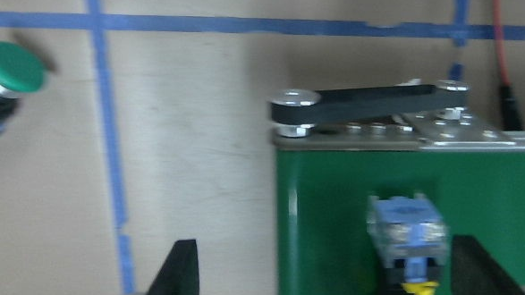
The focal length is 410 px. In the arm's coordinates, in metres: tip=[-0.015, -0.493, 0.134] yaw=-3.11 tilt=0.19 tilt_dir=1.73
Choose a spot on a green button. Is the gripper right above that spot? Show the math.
Green button: pixel (21, 65)
Where the gripper would land: (307, 163)
Error right in the picture ≈ -0.187 m
Error up in the picture ≈ 0.044 m
Picture right, in the arm's axes = (cos(yaw), sin(yaw)) = (cos(-3.11), sin(-3.11)) = (-1.000, -0.032)
Picture up, in the arm's axes = (-sin(yaw), cos(yaw)) = (0.032, -1.000)
Move = error right × picture right + error up × picture up = -0.187 × (-1.000, -0.032) + 0.044 × (0.032, -1.000) = (0.188, -0.038) m
Target = tip + move = (-0.015, -0.493) + (0.188, -0.038) = (0.173, -0.531) m
Distance to move = √(0.188² + (-0.038)²) = 0.192 m
Lined up (within 0.02 m)? 0.192 ≥ 0.02, so no
